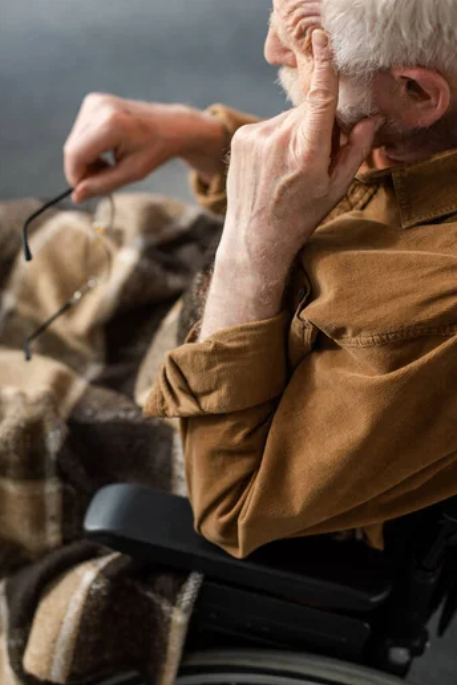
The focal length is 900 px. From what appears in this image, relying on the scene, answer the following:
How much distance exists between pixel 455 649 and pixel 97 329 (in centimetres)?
78

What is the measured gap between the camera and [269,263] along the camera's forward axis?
82 cm

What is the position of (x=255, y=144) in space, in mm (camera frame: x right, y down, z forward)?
(24, -178, 802)

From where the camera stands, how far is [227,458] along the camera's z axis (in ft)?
2.79

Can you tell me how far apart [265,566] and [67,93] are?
1891mm

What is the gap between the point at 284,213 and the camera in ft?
2.62

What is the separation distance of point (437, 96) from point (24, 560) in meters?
0.74

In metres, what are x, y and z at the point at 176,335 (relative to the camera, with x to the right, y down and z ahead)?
(-0.07, -0.01, 1.16)

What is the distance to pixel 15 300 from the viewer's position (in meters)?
1.29

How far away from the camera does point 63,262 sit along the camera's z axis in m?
1.29

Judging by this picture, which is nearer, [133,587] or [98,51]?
[133,587]

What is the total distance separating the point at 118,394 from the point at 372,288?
0.50 m

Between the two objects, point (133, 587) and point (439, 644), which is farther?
point (439, 644)

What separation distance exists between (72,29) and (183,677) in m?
2.15

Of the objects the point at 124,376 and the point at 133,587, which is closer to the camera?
the point at 133,587

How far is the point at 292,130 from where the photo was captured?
783 millimetres

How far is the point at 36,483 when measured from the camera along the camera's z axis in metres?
1.09

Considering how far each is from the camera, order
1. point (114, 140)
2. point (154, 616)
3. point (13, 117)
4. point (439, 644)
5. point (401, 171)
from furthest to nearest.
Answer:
point (13, 117) > point (439, 644) > point (114, 140) > point (154, 616) > point (401, 171)

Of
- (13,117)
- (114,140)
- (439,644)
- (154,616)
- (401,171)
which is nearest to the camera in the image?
(401,171)

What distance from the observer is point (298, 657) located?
3.17 feet

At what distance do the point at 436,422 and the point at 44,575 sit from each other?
0.51m

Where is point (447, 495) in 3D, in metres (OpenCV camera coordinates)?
(0.20, 0.14, 0.81)

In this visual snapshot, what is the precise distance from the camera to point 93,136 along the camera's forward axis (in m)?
1.15
